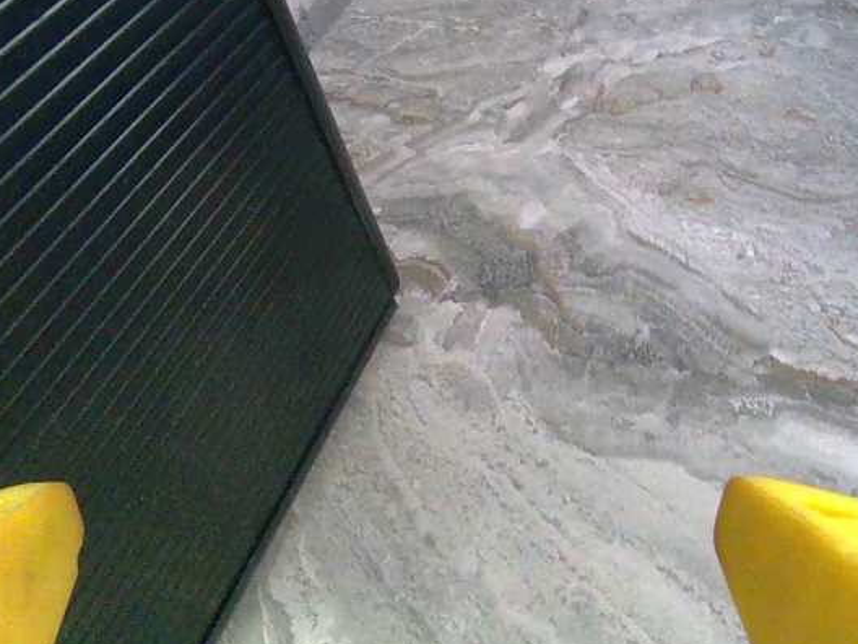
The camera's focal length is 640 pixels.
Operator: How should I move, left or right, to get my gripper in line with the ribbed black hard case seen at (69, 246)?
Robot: Left for the ribbed black hard case seen at (69, 246).
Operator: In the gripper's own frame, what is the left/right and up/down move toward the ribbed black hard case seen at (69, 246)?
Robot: Aligning the claw with the ribbed black hard case seen at (69, 246) in gripper coordinates takes 6.0 centimetres left and 2.7 centimetres up.
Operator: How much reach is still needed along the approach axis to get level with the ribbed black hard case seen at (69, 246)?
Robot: About 3.8 centimetres, forward only.
